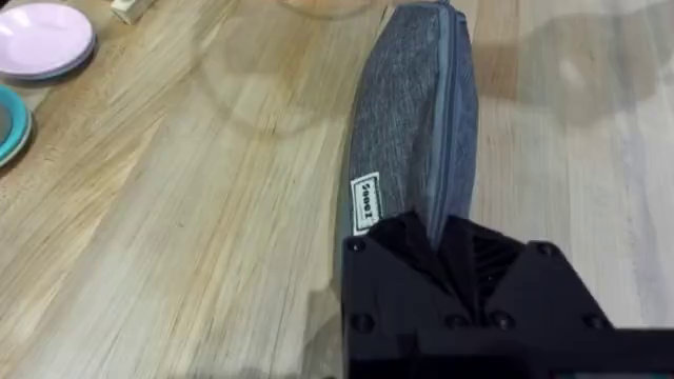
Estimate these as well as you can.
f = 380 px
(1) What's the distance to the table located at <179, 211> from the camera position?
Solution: Approximately 26.1 centimetres.
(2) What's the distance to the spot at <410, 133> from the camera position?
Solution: Approximately 22.4 centimetres.
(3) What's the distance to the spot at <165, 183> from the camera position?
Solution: Approximately 26.9 centimetres.
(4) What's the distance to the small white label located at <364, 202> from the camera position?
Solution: Approximately 22.7 centimetres.
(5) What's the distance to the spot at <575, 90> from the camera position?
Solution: Approximately 35.7 centimetres.
